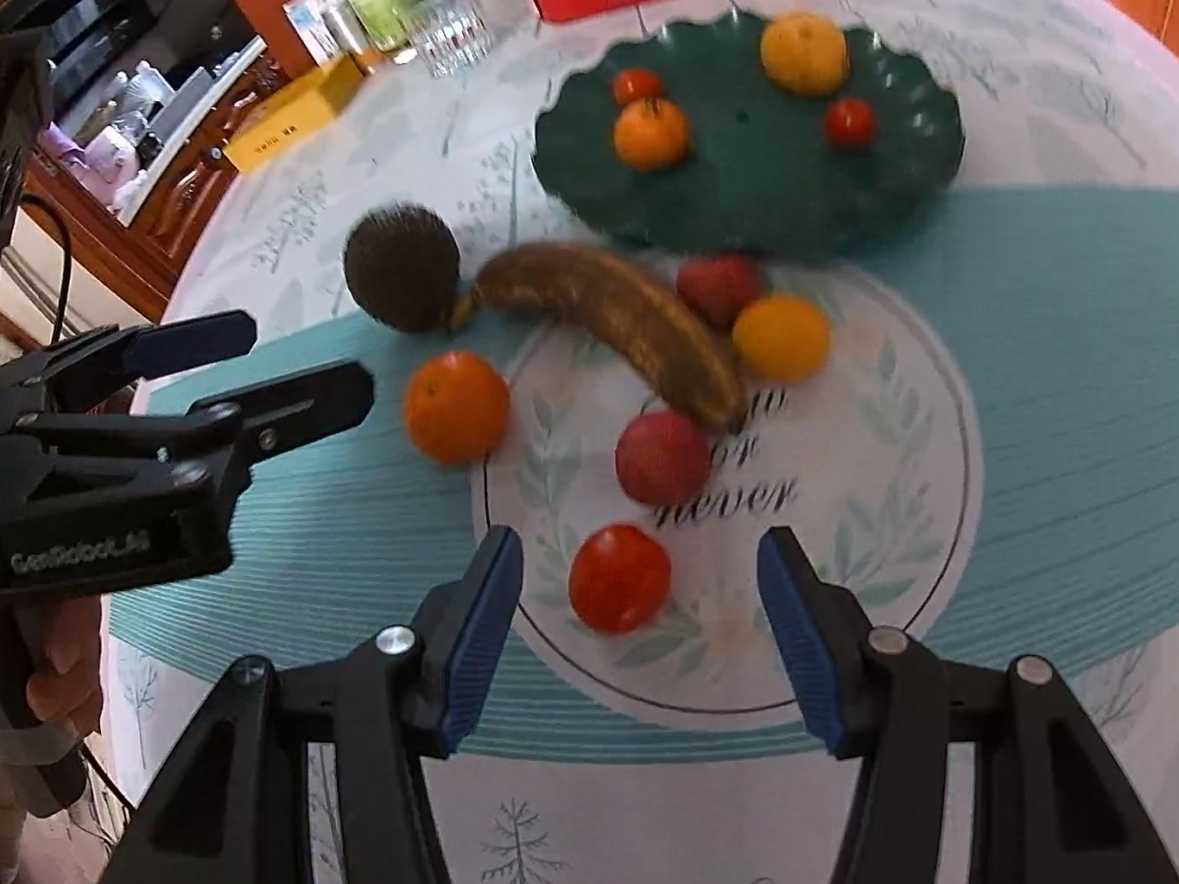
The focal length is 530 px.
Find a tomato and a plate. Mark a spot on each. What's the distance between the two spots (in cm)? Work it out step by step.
Tomato: pixel (620, 570), depth ~ 16.0 cm
Plate: pixel (764, 185), depth ~ 24.6 cm
Offset in the image plane ~ 17.6 cm
Depth offset = 24.6 - 16.0 = 8.6 cm
Distance = sqrt(offset in the image plane**2 + depth offset**2) = sqrt(17.6**2 + 8.6**2) = 19.6 cm
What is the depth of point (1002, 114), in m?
0.243
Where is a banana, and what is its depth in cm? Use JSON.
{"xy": [586, 286], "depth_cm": 20.5}
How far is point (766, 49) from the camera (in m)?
0.259
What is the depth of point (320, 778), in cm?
16.4
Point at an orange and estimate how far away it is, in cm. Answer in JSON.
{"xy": [457, 399], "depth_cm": 19.6}
